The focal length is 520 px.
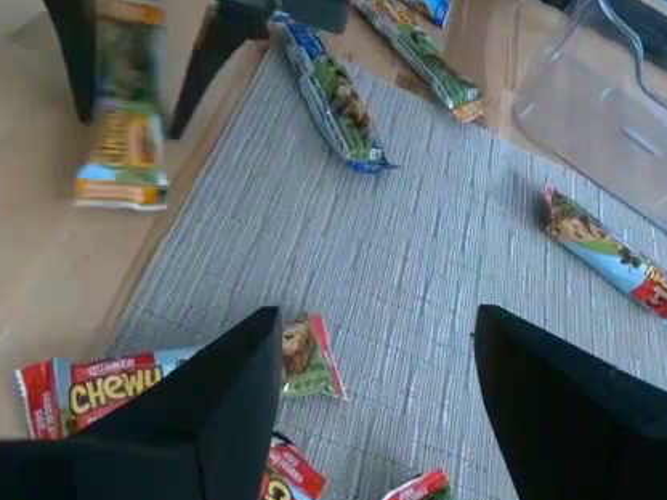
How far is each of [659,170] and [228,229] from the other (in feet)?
1.224

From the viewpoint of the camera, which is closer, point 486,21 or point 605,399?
point 605,399

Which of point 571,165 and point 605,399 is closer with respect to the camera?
point 605,399

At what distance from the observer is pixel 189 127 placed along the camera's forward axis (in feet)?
0.953

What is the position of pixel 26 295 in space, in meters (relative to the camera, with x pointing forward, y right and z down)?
(0.219, -0.131, 0.020)

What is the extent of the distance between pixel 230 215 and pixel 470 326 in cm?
14.8

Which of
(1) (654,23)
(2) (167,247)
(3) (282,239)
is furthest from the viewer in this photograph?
(1) (654,23)

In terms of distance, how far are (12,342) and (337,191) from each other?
0.181m

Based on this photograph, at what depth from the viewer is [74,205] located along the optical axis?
0.244 meters

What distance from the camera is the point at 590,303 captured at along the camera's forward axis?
13.47 inches

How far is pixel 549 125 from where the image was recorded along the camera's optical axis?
418mm

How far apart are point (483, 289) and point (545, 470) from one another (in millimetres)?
243

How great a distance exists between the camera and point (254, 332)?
0.297 feet

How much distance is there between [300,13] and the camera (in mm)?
239

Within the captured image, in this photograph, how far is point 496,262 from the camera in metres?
0.329

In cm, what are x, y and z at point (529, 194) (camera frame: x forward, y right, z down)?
(37.1, 14.0, -4.0)

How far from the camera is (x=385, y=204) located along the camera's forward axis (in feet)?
1.040

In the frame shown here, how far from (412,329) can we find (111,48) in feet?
0.726

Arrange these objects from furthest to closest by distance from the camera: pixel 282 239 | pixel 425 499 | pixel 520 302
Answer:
pixel 520 302 → pixel 282 239 → pixel 425 499

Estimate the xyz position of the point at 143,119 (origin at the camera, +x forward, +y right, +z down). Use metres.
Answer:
(0.259, -0.096, -0.066)

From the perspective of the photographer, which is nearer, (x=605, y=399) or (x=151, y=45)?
(x=605, y=399)

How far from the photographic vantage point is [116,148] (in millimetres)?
247

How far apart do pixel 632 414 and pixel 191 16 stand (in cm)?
34.4
